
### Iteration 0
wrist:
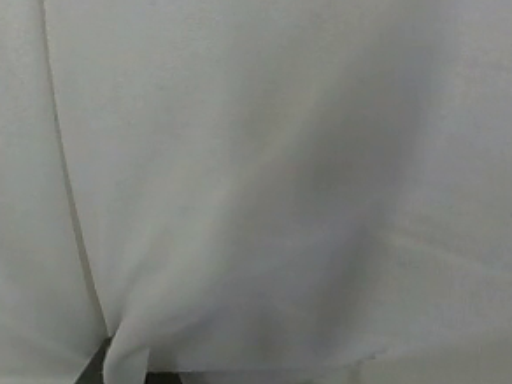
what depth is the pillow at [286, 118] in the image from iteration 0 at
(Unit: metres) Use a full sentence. The pillow at [286, 118] in the image from iteration 0 is at a depth of 0.150 meters.

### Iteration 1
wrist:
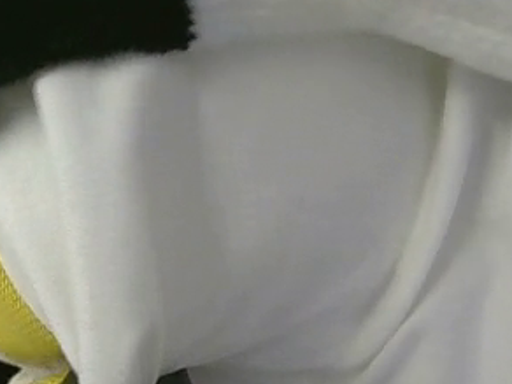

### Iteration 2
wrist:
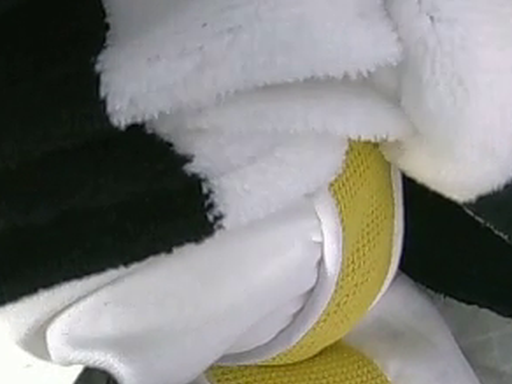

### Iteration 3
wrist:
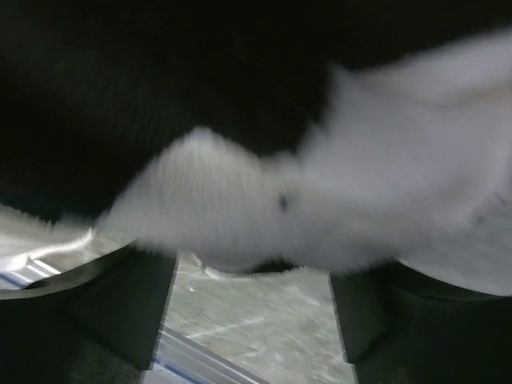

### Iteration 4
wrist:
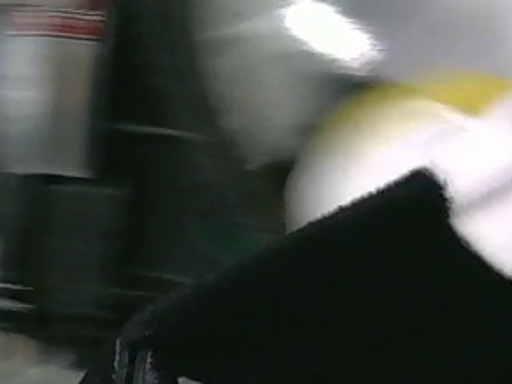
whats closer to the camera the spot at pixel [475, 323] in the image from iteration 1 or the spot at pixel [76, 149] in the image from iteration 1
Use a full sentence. Between the spot at pixel [76, 149] in the image from iteration 1 and the spot at pixel [475, 323] in the image from iteration 1, the nearer to the camera turns out to be the spot at pixel [76, 149] in the image from iteration 1.
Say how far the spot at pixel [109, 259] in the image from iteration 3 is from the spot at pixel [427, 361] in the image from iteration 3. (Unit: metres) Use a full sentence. The distance from the spot at pixel [109, 259] in the image from iteration 3 to the spot at pixel [427, 361] in the image from iteration 3 is 0.088 meters.
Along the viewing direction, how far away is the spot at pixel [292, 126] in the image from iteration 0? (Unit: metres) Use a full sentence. The depth of the spot at pixel [292, 126] in the image from iteration 0 is 0.151 meters.
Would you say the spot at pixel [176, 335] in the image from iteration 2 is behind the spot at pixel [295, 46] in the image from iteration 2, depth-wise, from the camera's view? yep
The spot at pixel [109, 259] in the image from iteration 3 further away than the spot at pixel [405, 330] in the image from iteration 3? yep
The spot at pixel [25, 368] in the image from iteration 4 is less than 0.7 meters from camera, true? yep
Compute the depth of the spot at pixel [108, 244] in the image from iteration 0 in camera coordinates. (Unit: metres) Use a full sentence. Measured from the camera, the spot at pixel [108, 244] in the image from iteration 0 is 0.158 meters away.
